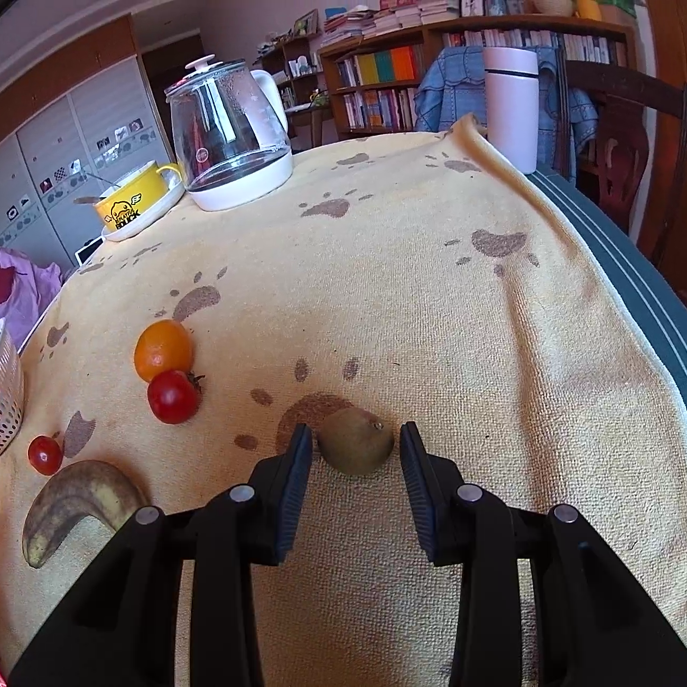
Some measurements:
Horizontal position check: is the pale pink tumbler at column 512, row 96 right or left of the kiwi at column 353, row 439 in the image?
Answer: right
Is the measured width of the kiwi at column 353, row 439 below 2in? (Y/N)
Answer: Y
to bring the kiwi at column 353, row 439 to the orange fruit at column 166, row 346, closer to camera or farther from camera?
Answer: farther
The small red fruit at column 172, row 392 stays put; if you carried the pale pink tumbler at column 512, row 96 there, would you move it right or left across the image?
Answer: left
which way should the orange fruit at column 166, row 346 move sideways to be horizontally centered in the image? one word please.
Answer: right
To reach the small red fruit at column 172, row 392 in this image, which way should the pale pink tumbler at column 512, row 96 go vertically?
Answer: down
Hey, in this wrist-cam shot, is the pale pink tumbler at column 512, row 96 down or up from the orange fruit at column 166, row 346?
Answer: up
